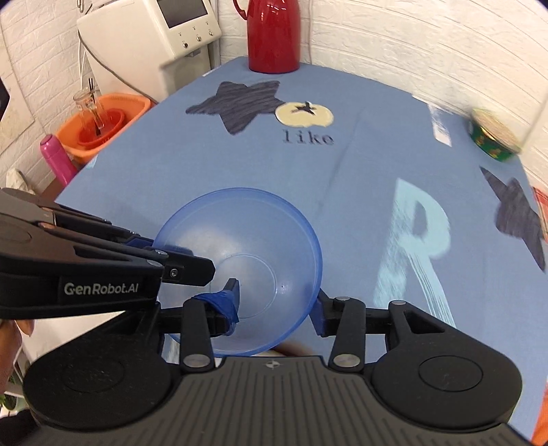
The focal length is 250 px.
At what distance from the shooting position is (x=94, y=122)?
60.4 cm

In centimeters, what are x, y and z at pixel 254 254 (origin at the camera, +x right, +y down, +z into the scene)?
(-1.3, 2.0, 16.5)

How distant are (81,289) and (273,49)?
0.64 m

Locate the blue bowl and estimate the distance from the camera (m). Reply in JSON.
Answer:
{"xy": [247, 264], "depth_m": 0.166}

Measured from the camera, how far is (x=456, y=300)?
0.796 feet

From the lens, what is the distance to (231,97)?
487 mm

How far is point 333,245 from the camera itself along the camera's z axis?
0.946ft

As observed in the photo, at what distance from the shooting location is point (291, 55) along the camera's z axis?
1.769ft

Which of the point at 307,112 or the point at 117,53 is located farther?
the point at 117,53

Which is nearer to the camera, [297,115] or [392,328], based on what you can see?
[392,328]

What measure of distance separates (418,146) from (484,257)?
235 millimetres

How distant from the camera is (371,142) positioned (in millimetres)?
400

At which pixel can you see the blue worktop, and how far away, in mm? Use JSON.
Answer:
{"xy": [240, 165], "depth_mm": 364}

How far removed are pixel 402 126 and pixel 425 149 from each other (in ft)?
0.24

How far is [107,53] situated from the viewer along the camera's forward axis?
1.766 ft

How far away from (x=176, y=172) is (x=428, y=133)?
481 mm

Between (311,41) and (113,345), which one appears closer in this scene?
(113,345)

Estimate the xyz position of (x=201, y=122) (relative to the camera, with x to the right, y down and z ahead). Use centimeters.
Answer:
(-13.3, -18.6, 43.2)

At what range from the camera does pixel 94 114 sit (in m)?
0.57
